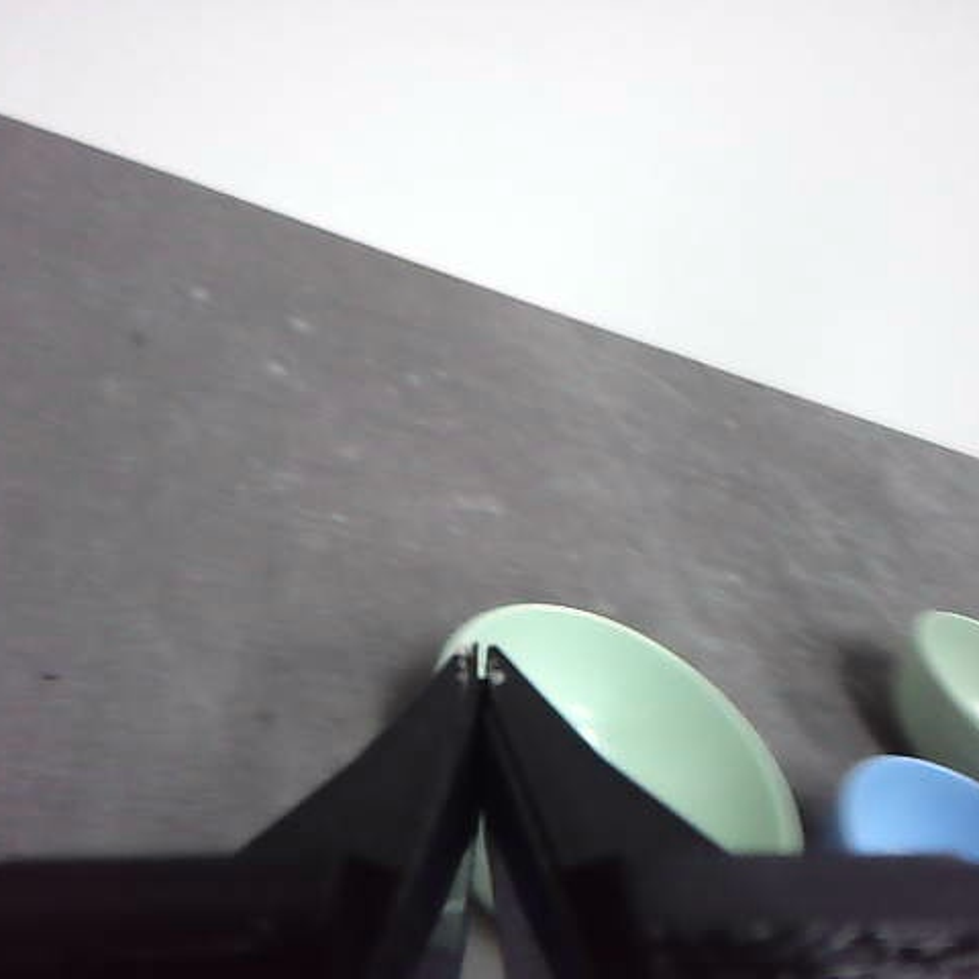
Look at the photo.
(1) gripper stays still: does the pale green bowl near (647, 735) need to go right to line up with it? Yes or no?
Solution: No.
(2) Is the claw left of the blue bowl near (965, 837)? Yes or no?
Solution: Yes.
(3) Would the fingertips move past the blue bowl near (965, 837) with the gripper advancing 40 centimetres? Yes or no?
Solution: Yes.
